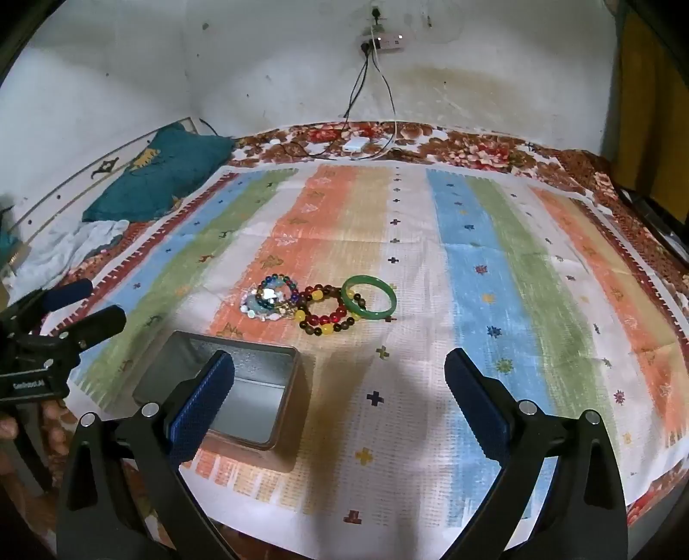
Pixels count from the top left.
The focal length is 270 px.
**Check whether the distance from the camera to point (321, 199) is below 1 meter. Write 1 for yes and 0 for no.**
1

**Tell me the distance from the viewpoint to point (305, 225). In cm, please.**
I'd say 50.1 centimeters.

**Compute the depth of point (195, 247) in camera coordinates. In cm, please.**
47.8 centimeters.

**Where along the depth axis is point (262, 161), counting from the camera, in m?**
Roughly 0.871 meters from the viewpoint.

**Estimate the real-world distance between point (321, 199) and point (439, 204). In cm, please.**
They're about 26.3 centimeters apart.

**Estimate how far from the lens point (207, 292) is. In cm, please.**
Roughly 37.1 centimeters.

